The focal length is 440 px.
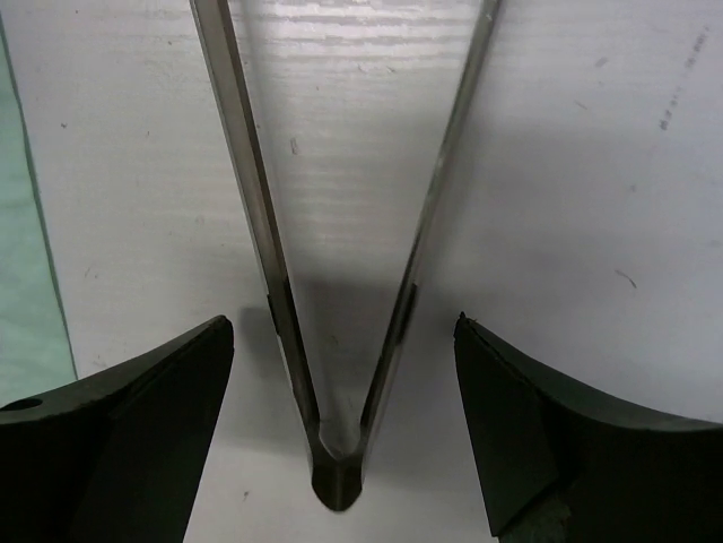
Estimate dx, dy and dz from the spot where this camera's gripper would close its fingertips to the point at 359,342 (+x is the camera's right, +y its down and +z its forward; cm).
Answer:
(0.6, 0.6, 0.7)

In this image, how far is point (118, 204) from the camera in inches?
5.67

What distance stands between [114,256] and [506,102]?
5.34 inches

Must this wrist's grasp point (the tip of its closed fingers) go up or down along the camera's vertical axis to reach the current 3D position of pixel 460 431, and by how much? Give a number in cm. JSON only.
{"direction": "down", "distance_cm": 4.2}

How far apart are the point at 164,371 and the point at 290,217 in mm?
63

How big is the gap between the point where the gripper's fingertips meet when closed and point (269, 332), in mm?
28

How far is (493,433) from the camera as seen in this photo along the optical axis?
107 millimetres

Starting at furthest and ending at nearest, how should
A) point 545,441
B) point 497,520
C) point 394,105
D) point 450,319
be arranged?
point 450,319
point 394,105
point 497,520
point 545,441

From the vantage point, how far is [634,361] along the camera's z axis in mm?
152

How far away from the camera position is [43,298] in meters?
0.160

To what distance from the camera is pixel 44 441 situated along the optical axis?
0.200 feet

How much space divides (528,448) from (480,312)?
2.69 inches

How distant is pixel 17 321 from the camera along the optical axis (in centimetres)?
16.5

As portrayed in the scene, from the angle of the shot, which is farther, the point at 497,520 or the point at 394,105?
the point at 394,105

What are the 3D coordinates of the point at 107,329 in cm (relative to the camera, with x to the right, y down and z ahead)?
(-9.4, 1.9, 16.3)

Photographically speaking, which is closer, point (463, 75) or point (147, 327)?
point (463, 75)

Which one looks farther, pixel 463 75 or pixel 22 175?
pixel 22 175

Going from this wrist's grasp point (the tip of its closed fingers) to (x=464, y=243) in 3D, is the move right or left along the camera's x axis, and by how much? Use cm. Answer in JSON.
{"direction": "right", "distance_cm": 3.9}

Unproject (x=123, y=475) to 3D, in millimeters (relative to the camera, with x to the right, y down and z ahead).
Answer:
(-44, 37, 81)

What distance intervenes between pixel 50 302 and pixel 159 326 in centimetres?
4.1

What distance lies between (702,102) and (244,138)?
13.1cm

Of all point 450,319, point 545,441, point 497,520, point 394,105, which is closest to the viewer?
point 545,441

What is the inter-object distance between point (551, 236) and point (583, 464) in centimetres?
8.8

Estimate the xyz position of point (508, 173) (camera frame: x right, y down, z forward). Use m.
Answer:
(0.044, -0.031, 0.131)

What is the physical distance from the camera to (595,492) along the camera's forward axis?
0.062m

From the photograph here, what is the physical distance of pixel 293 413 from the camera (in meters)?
0.171

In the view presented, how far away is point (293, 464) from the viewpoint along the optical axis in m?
0.181
